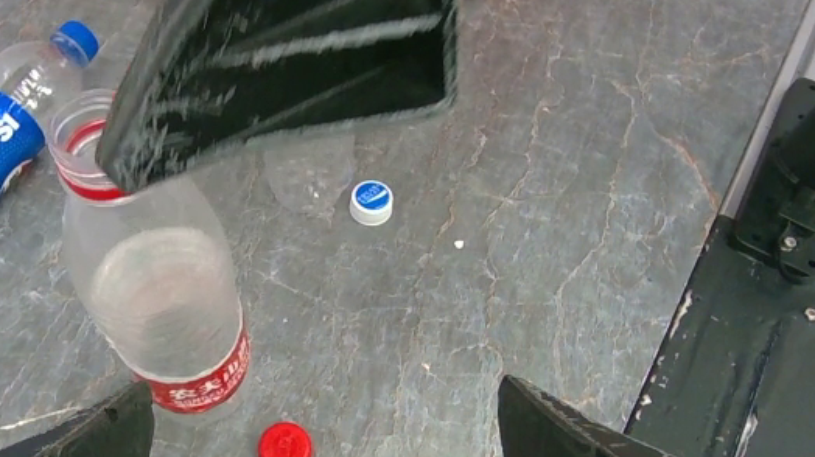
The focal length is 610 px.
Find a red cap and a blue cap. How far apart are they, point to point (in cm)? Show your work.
Red cap: pixel (283, 448), depth ≈ 35.4 cm
Blue cap: pixel (76, 42), depth ≈ 45.8 cm
Gap in the image plane ≈ 32.9 cm
Depth gap = 45.8 − 35.4 = 10.4 cm
Total distance = √(gap in the image plane² + depth gap²) = √(32.9² + 10.4²) = 34.5 cm
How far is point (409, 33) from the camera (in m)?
0.123
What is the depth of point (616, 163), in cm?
47.3
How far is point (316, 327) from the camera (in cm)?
40.2
